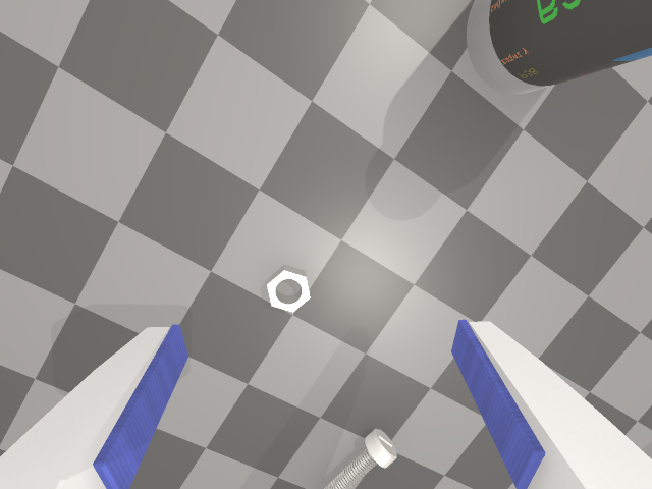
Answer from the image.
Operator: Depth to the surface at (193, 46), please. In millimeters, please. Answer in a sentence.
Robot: Its depth is about 116 millimeters.
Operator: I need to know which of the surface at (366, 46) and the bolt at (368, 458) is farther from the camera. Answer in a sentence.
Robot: The farther one is the bolt at (368, 458).
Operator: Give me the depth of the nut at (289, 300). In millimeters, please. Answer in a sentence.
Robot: That's 138 millimeters.
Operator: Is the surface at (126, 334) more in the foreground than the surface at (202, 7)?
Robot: no
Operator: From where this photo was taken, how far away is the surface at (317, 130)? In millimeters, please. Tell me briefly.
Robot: Close to 128 millimeters.
